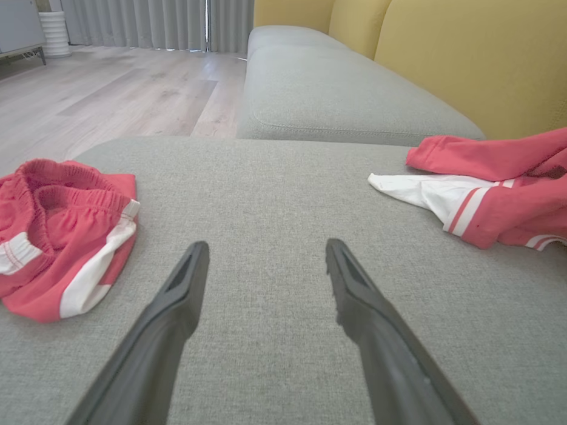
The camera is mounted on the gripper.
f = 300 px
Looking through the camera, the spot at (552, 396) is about 169 mm away.
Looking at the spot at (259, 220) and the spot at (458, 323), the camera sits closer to the spot at (458, 323).
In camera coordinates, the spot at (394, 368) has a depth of 63 mm.
